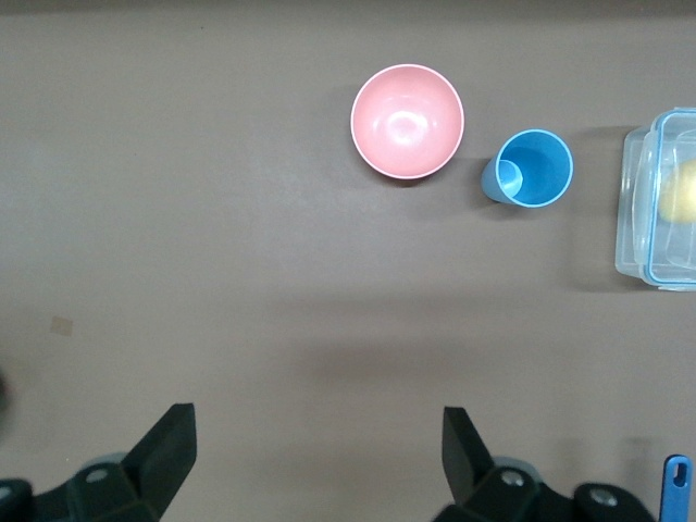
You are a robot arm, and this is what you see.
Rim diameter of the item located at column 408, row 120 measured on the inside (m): 0.12 meters
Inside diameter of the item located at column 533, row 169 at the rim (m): 0.08 meters
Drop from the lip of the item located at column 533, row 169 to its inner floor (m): 0.10 meters
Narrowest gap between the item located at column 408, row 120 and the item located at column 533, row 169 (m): 0.04 meters
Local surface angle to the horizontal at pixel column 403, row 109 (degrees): 16°
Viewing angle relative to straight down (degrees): 4°
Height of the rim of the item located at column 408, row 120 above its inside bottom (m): 0.04 meters
